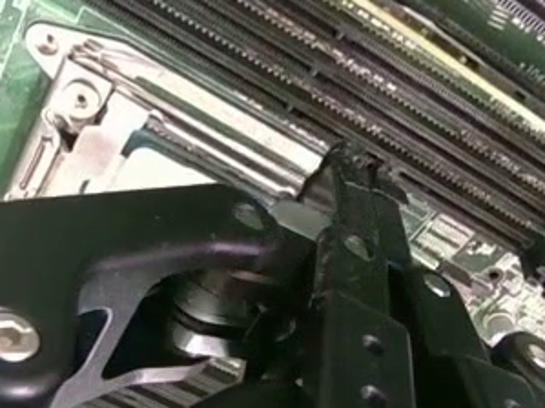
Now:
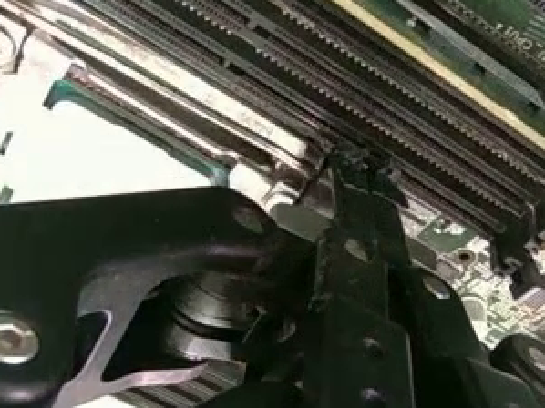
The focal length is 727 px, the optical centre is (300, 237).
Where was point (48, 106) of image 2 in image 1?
[125, 154]
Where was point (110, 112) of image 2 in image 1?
[180, 156]
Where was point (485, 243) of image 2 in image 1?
[514, 259]
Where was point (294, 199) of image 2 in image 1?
hidden
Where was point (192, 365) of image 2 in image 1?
on the gripper
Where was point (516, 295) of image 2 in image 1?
out of view
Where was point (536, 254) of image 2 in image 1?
out of view
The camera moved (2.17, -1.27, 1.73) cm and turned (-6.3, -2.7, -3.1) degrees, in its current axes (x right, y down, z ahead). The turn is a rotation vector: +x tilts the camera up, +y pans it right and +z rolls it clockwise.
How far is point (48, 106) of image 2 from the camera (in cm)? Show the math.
Match in image 1: (125, 154)
Lens distortion: small
Corrected for the turn = (125, 154) rotated by (6.3, 2.7, 3.1) degrees = (165, 64)
Shift in x = 165 - 48 = 117 px
Pixels from centre = 165 - 300 = -135 px
Depth = (focal length * move right - pixels from centre * move ahead) / shift = (727 * 2.17 - (-135) * 1.73) / 117 = (1577.59 - (-233.55)) / 117 = 1811.14 / 117 = 15.5 cm
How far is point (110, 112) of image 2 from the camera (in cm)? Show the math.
Match in image 1: (180, 156)
Lens distortion: small
Corrected for the turn = (180, 156) rotated by (6.3, 2.7, 3.1) degrees = (220, 69)
Shift in x = 220 - 110 = 110 px
Pixels from centre = 220 - 300 = -80 px
Depth = (focal length * move right - pixels from centre * move ahead) / shift = (727 * 2.17 - (-80) * 1.73) / 110 = (1577.59 - (-138.4)) / 110 = 1715.99 / 110 = 15.6 cm
